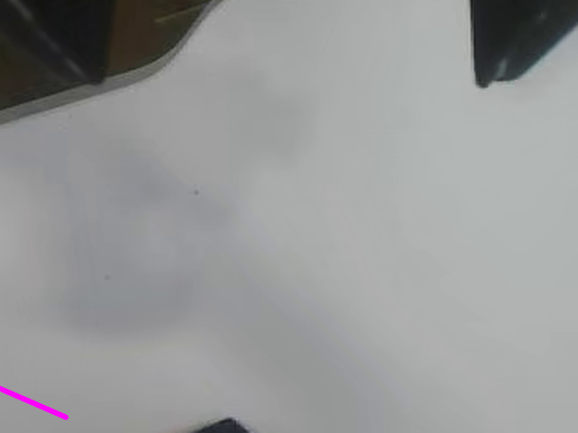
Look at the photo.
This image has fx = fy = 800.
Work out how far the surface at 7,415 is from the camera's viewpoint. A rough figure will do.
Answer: 49 cm
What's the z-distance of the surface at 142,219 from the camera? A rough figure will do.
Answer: 39 cm
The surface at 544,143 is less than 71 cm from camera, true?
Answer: Yes
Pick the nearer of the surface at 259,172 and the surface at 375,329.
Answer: The surface at 259,172
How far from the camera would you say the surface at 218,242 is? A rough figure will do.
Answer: 40 cm
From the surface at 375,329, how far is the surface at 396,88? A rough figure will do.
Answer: 15 cm
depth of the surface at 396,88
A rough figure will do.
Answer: 35 cm
